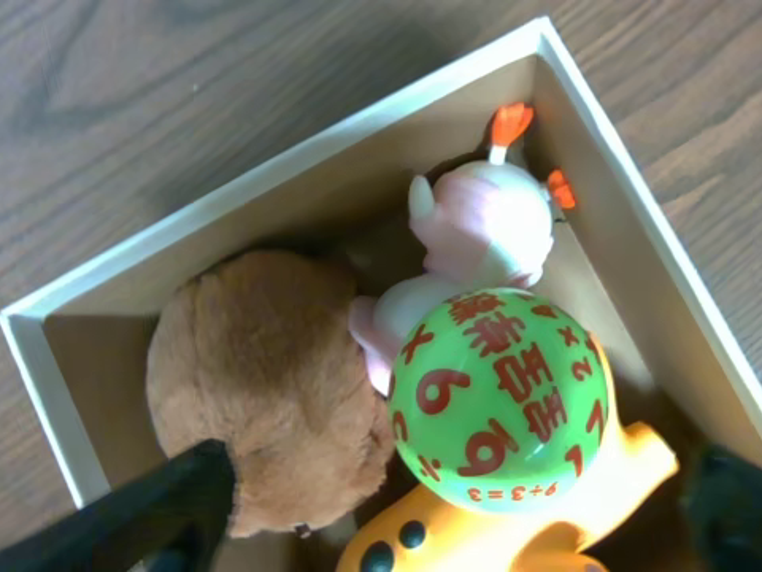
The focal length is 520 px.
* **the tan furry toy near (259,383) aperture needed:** 6.9cm.
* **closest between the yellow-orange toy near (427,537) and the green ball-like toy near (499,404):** The green ball-like toy.
